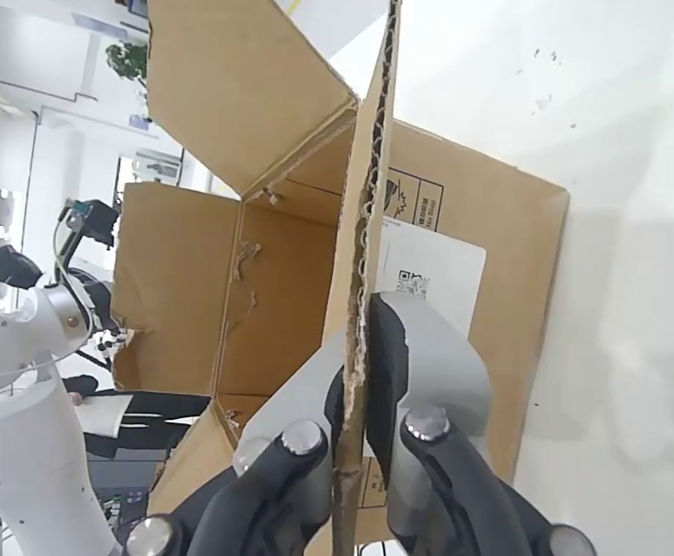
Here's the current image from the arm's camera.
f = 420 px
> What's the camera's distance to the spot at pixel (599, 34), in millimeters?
That's 260 mm.
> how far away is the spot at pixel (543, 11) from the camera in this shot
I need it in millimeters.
Looks like 308 mm.
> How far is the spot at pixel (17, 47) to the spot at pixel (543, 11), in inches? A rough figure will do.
Best guess: 326 in.
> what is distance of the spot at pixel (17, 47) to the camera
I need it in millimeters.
The camera is 6382 mm from the spot at pixel (17, 47).
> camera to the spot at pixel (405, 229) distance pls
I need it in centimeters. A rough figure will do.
Somewhere near 21 cm.
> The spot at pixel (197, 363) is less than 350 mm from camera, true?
nope
